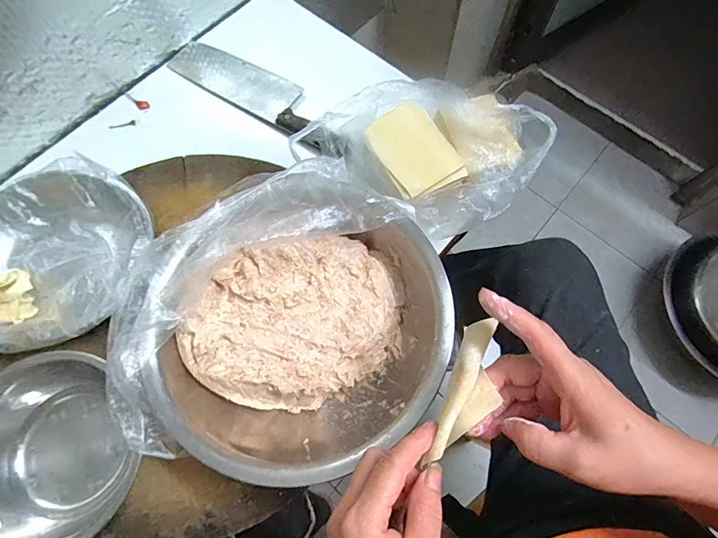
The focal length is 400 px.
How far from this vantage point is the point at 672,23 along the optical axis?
104.8 centimetres

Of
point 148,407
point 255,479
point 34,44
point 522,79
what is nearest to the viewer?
point 255,479

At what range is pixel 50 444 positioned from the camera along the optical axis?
1.343ft

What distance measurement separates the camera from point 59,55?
1.762 ft

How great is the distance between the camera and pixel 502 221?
43.47 inches

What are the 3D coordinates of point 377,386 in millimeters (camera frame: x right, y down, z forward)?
(20, 118, 404)

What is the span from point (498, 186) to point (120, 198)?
0.427 meters

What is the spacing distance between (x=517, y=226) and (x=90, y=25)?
991 millimetres

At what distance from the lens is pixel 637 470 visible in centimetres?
22.0

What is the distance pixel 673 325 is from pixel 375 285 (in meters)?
0.870

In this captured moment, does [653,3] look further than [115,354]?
Yes

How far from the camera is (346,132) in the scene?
19.27 inches

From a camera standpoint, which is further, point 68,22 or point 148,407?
point 68,22

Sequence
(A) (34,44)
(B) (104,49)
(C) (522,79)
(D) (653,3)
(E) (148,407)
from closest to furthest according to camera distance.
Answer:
(E) (148,407), (A) (34,44), (B) (104,49), (D) (653,3), (C) (522,79)

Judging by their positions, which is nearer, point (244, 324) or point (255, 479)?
point (255, 479)

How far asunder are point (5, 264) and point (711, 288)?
50.96 inches

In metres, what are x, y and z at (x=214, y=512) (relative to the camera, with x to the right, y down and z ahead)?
(-0.132, 0.226, 0.385)

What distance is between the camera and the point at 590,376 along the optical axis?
0.235 metres

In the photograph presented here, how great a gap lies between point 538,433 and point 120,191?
0.470 metres

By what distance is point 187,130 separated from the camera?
59.0cm

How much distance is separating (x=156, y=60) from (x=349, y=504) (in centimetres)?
66.5

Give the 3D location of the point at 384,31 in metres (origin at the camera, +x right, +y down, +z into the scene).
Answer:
(0.070, -0.604, 1.023)

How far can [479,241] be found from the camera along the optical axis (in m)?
1.065
